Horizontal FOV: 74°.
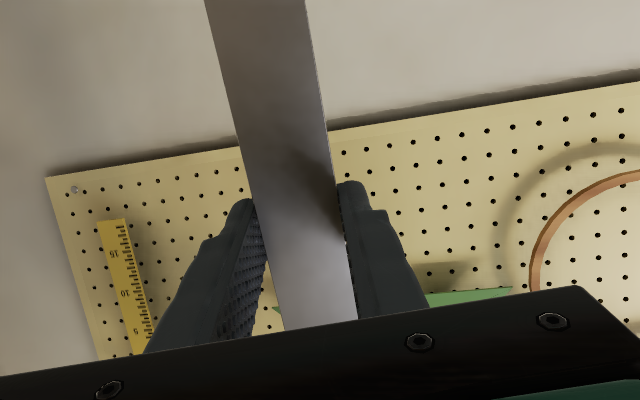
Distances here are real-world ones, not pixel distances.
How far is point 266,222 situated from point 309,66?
0.06m

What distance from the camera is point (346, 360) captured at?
2.58 inches

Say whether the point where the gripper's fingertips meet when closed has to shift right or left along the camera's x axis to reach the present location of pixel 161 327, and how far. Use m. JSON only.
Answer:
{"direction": "left", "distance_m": 0.030}

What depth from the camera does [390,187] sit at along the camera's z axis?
1.524 feet

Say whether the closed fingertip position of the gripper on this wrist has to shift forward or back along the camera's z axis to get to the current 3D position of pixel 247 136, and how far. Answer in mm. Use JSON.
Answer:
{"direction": "back", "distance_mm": 26}

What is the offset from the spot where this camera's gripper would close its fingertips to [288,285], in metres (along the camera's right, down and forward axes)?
(-0.006, 0.030, -0.003)

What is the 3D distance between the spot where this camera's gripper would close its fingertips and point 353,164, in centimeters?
28.7

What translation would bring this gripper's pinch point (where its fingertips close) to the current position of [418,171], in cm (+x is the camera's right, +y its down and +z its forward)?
(11.4, -3.7, 27.1)

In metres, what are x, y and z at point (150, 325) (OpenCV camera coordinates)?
(-0.204, 0.151, 0.510)

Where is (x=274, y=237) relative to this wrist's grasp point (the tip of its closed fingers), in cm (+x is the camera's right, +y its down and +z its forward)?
(-1.1, 0.9, -1.1)

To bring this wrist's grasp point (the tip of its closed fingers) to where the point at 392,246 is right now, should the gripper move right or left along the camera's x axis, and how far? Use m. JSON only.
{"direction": "right", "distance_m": 0.028}

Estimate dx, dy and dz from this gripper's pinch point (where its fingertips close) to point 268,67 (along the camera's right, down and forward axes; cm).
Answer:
(-1.1, -5.4, -3.4)

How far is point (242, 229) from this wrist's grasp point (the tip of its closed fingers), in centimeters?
4.0

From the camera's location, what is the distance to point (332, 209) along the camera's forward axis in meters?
0.17

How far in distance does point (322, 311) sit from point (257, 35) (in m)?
0.12

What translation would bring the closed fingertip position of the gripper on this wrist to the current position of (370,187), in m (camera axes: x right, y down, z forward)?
(0.064, -0.020, 0.282)

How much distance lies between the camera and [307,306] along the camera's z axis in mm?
186

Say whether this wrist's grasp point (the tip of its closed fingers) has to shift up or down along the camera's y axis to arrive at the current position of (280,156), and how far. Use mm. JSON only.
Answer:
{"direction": "up", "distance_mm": 23}

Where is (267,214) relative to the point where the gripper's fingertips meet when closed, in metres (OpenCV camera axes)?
(-0.013, -0.001, -0.015)

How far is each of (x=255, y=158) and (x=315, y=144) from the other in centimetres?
2.4
